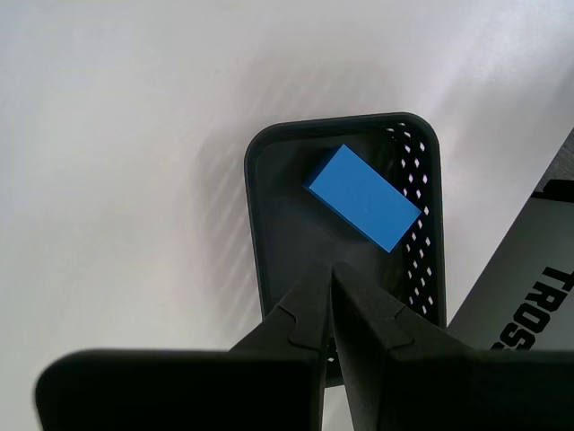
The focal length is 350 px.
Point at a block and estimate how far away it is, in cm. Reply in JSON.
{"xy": [362, 197], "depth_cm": 25.3}
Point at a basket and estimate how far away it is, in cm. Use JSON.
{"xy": [255, 234], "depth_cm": 24.4}
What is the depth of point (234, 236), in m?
0.287
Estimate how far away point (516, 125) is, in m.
0.323
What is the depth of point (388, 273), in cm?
31.3
